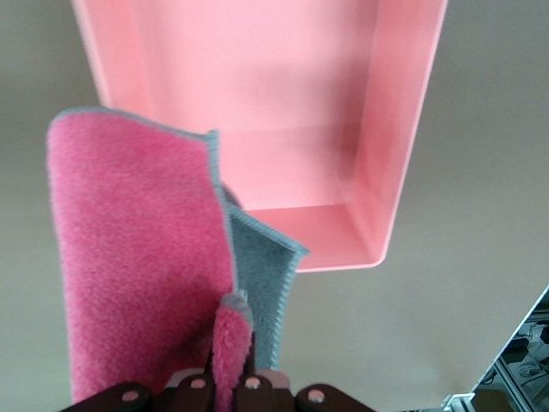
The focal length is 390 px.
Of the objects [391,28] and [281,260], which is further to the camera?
[391,28]

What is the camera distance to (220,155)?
1.399 feet

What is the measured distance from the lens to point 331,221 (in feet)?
1.526

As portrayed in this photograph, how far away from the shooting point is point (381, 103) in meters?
0.375

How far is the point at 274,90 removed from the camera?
389 millimetres

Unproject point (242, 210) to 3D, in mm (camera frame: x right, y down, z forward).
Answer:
(-15, 2, 180)

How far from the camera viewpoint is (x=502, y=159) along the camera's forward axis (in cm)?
46.9

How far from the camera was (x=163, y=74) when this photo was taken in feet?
1.204

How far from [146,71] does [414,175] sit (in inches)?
12.72

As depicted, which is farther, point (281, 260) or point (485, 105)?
point (485, 105)

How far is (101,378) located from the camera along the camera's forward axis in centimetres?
13.2

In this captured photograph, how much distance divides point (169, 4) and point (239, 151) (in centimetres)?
15.6

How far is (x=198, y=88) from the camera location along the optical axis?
14.93 inches

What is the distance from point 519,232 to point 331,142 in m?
0.322

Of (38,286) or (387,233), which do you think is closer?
(387,233)

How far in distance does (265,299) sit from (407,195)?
0.359 metres

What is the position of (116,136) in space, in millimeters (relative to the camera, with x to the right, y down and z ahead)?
(-66, -29, 159)

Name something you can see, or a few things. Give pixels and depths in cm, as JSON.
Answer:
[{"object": "cloth", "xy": [137, 272], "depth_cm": 14.1}, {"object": "bin", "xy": [272, 72], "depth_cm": 37.8}]
